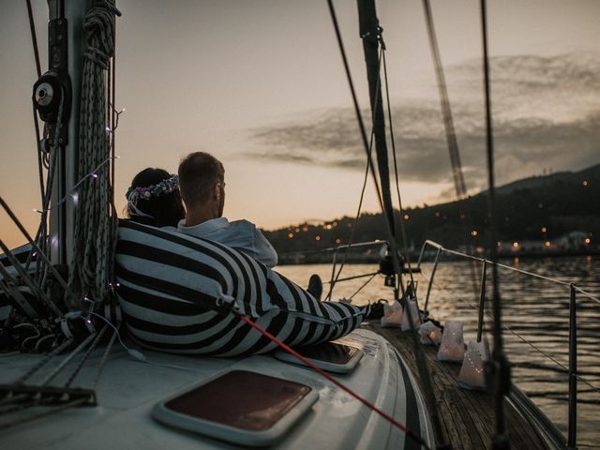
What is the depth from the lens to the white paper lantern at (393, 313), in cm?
606.6
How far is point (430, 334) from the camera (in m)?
4.910
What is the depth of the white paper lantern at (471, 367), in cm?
337.9
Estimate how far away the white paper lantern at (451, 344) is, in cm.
416.0
